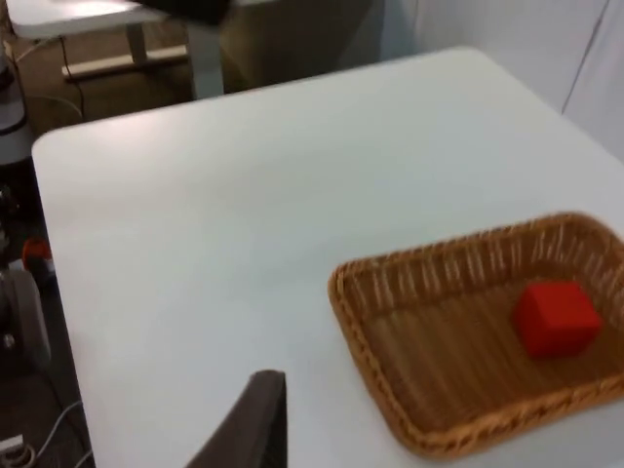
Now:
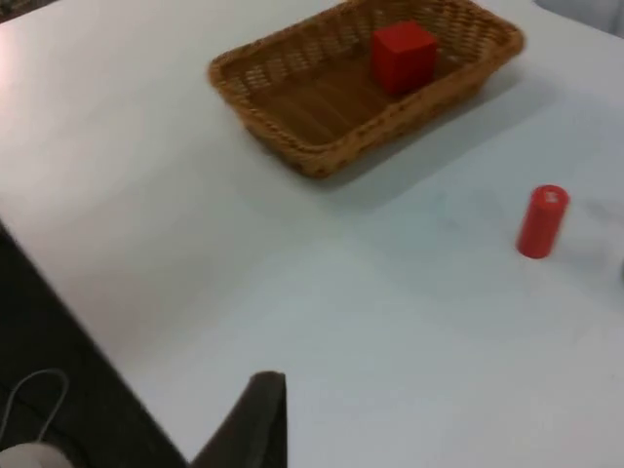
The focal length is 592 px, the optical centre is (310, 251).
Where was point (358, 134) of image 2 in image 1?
[480, 436]
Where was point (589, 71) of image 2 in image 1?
out of view
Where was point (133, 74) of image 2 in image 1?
[255, 223]
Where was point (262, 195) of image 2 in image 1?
[349, 448]
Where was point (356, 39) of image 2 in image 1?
[504, 264]
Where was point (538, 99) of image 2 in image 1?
out of view
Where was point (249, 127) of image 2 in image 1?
[357, 369]
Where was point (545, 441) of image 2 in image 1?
out of view
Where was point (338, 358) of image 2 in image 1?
out of view
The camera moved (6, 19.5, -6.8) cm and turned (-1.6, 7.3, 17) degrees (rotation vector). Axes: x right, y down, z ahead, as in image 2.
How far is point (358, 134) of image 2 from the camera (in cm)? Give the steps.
In image 1: (480, 436)
Lens distortion: small
Corrected for the turn = (480, 436) rotated by (1.6, -7.3, -17) degrees = (443, 368)
Shift in y = 368 − 134 = 234 px
Pixels from centre = 368 − 251 = 117 px
Depth = (focal length × move down − pixels from centre × move ahead) ÷ shift = (592 × 19.5 − 117 × (-6.8)) ÷ 234 = (11544 − (-795.6)) ÷ 234 = 12339.6 ÷ 234 = 52.7 cm
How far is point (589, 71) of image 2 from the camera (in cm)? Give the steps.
In image 1: out of view, so can't triangulate
Depth by eye ≈ 67.0 cm
